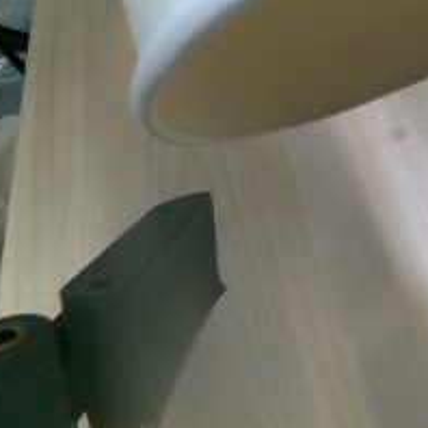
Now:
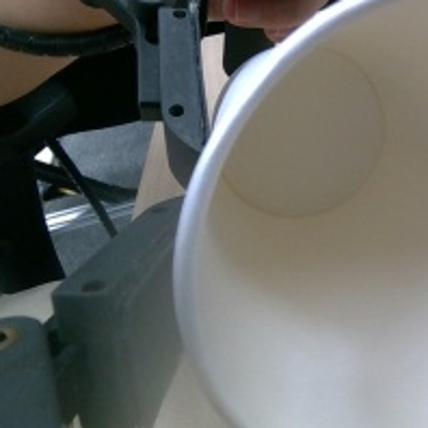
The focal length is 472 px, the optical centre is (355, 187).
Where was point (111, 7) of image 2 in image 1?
out of view
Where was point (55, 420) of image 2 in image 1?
on the gripper
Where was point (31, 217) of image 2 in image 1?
out of view
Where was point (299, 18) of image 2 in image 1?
out of view
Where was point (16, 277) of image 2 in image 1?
out of view
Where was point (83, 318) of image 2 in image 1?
on the gripper
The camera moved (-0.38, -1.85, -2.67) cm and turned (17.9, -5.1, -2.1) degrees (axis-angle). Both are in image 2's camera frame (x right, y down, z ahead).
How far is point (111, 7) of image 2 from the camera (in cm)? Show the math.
Match in image 1: out of view, so can't triangulate
Estimated depth: about 12.2 cm
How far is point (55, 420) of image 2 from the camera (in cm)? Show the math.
Match in image 1: it moves with the camera, so can't triangulate
Estimated depth: about 4.9 cm
